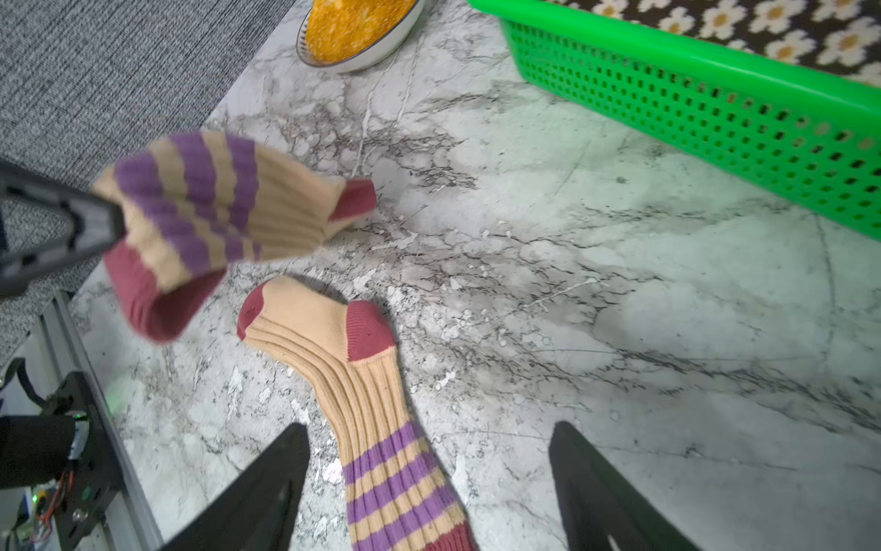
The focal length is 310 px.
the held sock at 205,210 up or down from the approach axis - up
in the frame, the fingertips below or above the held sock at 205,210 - below
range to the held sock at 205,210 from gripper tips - 146 mm
